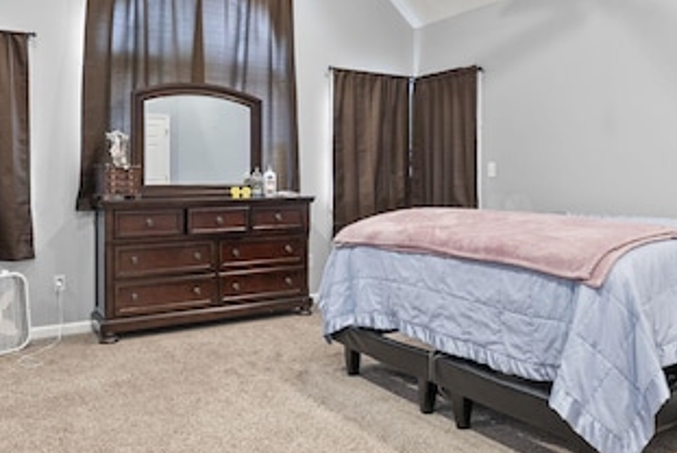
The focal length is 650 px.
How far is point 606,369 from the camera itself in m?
2.28

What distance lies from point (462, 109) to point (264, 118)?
5.94 ft

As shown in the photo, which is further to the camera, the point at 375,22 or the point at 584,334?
the point at 375,22

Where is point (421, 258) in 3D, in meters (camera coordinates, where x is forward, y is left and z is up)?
(3.22, -0.42, -0.15)

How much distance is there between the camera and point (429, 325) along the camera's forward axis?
10.2 ft

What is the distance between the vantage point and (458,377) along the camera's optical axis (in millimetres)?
2951

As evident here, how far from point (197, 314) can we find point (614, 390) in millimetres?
3344

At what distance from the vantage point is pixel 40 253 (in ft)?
16.0

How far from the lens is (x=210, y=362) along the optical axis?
4127 millimetres

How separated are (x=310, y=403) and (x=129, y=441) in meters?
0.85

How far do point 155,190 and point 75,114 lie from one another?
794 millimetres

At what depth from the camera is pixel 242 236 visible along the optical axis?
16.8 feet

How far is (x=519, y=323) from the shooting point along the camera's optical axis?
8.69 feet

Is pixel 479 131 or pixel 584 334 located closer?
pixel 584 334

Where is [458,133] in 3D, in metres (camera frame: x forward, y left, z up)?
(5.98, -1.13, 0.87)

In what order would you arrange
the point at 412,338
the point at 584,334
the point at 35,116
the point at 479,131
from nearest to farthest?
the point at 584,334
the point at 412,338
the point at 35,116
the point at 479,131

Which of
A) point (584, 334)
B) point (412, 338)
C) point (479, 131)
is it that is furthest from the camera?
point (479, 131)

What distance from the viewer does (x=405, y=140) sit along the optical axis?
21.3ft

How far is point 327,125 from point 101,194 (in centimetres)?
212

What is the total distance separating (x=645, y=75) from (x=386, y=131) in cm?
259

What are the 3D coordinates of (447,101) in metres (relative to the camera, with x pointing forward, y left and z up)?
(6.09, -1.05, 1.20)

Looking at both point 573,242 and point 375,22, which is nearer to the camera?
point 573,242

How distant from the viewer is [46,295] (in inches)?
192
